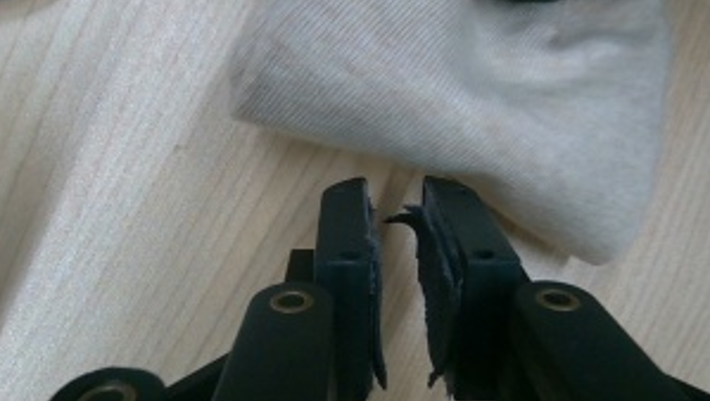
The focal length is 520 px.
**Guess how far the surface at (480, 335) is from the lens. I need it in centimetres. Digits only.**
7.7

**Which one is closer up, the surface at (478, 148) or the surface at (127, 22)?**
surface at (478, 148)

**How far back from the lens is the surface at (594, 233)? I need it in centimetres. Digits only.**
10.1

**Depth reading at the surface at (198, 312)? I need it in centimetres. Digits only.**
11.1

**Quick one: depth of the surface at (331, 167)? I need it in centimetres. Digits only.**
11.8

